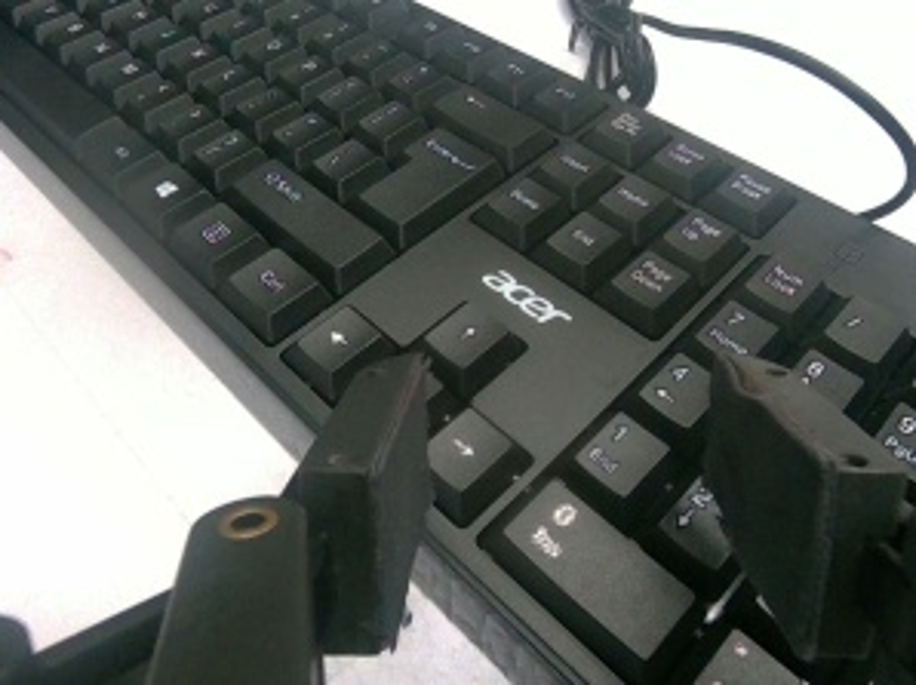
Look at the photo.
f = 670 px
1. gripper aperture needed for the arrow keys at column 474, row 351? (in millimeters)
Roughly 17 millimeters.
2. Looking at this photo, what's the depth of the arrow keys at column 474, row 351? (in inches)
Its depth is about 5.4 inches.
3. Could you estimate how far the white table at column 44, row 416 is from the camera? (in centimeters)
Approximately 15.2 centimeters.
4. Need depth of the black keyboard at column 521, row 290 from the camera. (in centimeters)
Around 15.1 centimeters.
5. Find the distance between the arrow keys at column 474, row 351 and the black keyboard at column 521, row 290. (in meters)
~0.022 meters
